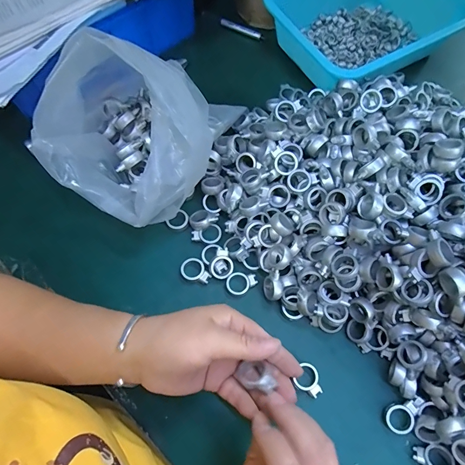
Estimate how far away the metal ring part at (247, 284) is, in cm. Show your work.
Opposite edges: (225, 283), (257, 283)
Actual size ≈ 3.6 cm
Size in the image = 257 − 225 = 32 px
Focal length ≈ 330 px
Depth = focal length × actual size ÷ size in the image = 330 × 3.6 ÷ 32 = 37.1 cm
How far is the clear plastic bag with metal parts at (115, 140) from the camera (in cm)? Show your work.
Opposite edges: (49, 75), (205, 174)
Actual size ≈ 19.2 cm
Size in the image = √((205 − 49)² + (174 − 75)²) = 185 px
Depth = focal length × actual size ÷ size in the image = 330 × 19.2 ÷ 185 = 34.2 cm
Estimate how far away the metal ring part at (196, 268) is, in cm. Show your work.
Opposite edges: (180, 272), (208, 272)
Actual size ≈ 3.2 cm
Size in the image = 208 − 180 = 28 px
Depth = focal length × actual size ÷ size in the image = 330 × 3.2 ÷ 28 = 37.7 cm
